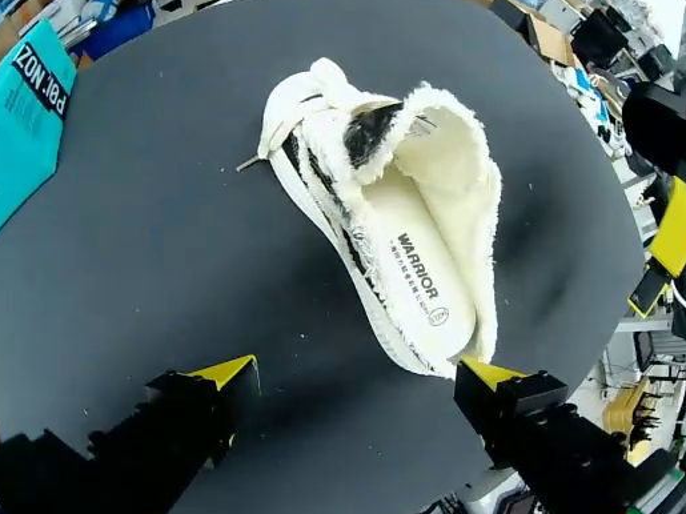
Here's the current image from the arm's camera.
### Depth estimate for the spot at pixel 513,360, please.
roughly 214mm

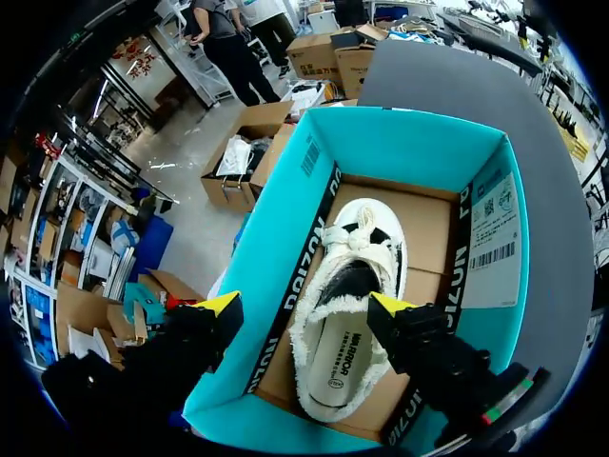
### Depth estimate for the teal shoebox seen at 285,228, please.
roughly 191mm

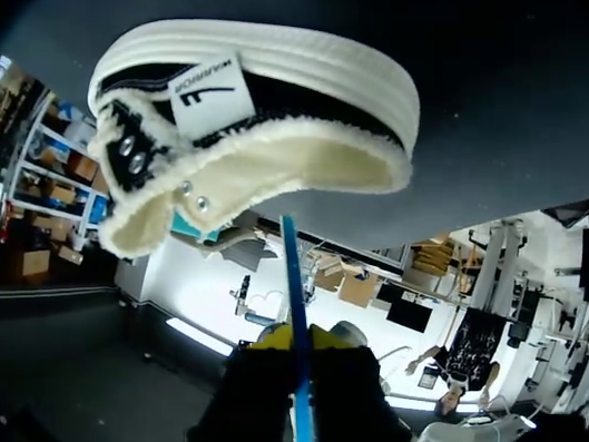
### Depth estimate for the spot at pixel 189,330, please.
roughly 3487mm

